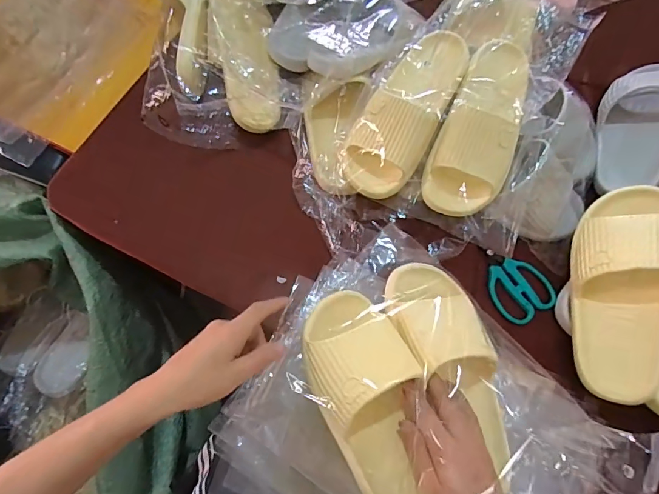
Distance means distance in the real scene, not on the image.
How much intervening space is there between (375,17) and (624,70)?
1.591 feet

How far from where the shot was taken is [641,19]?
818 mm

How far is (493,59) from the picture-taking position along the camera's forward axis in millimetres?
567

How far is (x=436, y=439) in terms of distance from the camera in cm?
36.9

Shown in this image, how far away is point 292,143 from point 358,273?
22.4 centimetres

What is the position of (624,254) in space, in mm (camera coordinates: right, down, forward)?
(343, 9, 493)

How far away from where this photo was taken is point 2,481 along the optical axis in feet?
0.909

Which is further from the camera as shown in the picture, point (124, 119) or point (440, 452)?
point (124, 119)

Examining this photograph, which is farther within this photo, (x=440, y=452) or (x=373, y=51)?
(x=373, y=51)

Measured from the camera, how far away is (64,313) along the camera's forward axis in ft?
2.410

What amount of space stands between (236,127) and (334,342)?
0.385 m

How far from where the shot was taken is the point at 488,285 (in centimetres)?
57.9

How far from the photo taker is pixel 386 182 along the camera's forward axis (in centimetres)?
54.3

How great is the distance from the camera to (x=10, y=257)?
573 millimetres

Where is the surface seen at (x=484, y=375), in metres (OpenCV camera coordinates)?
(0.162, 0.136, 0.434)

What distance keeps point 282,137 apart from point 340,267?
222 mm

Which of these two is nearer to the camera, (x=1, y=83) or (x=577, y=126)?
(x=577, y=126)

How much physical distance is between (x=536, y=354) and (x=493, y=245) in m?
0.156

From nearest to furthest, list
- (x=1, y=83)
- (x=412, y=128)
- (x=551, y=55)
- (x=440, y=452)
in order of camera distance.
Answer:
1. (x=440, y=452)
2. (x=412, y=128)
3. (x=551, y=55)
4. (x=1, y=83)

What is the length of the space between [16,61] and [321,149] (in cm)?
63.8

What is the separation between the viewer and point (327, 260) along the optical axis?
0.556 m

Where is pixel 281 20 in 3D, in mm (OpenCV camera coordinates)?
(-81, -374, 666)

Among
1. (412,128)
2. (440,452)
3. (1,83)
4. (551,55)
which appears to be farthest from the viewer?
(1,83)
